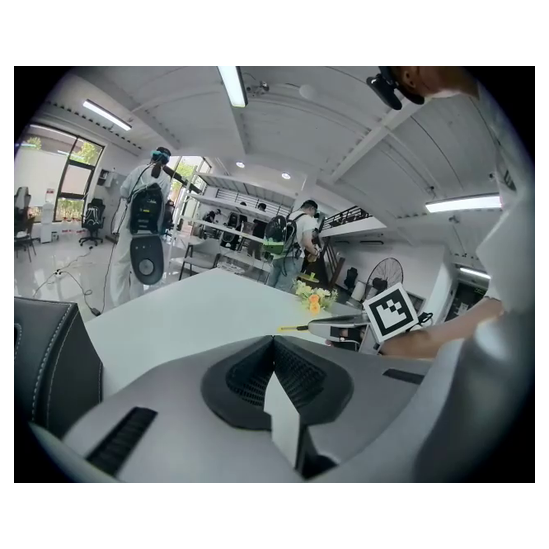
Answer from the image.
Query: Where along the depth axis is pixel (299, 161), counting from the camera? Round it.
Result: 205 centimetres from the camera.
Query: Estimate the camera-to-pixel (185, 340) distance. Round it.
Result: The camera is 18 centimetres from pixel (185, 340).
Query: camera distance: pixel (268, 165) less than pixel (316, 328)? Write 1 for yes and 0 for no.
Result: 0
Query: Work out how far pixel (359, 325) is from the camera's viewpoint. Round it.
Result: I'd say 17 centimetres.
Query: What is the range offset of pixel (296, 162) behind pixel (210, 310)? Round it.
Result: Looks like 178 centimetres.
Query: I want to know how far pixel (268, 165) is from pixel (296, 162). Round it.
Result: It's about 61 centimetres.
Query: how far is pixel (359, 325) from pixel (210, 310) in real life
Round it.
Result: They're about 33 centimetres apart.
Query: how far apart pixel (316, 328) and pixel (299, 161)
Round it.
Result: Looks like 310 centimetres.
